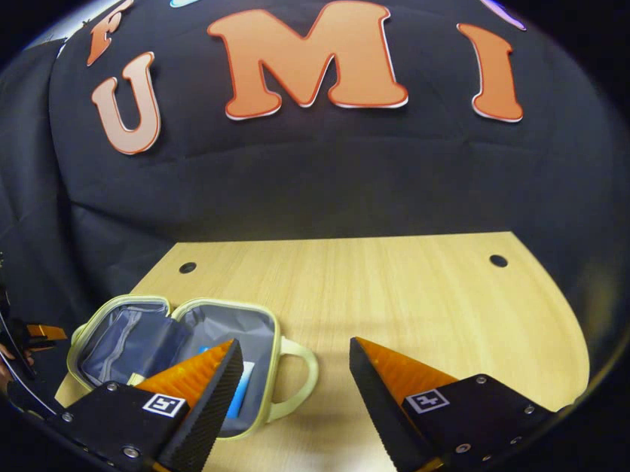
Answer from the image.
<question>Where in the image can you see a suitcase? If it isn't there, say "unknown".</question>
<answer>(175, 338)</answer>
<question>How far into the scene is pixel (140, 171), counting from the camera?</question>
<answer>51.1 centimeters</answer>
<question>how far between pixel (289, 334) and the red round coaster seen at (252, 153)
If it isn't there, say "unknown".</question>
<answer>unknown</answer>
<question>From the camera's point of view, which is nearer: pixel (392, 173) or pixel (417, 92)?</question>
<answer>Pixel (417, 92)</answer>
